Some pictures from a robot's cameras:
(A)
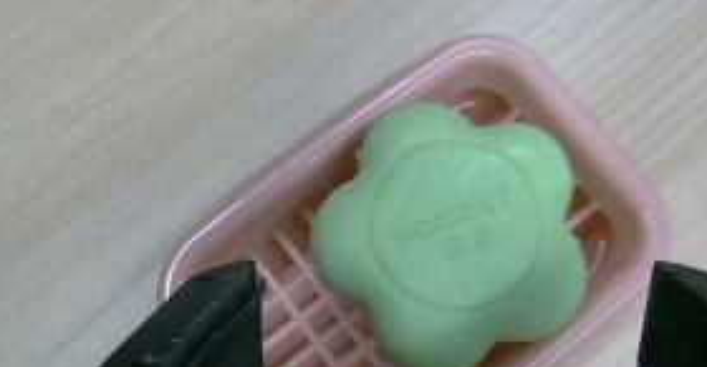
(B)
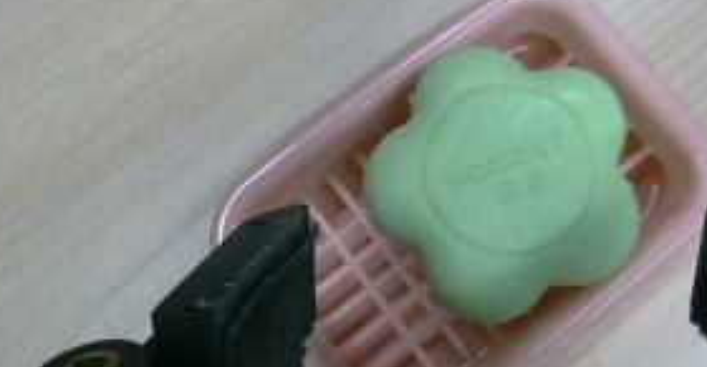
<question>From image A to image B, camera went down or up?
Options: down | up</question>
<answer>down</answer>
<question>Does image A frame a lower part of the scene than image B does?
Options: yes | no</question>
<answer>no</answer>
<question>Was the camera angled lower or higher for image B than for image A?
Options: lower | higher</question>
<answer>lower</answer>
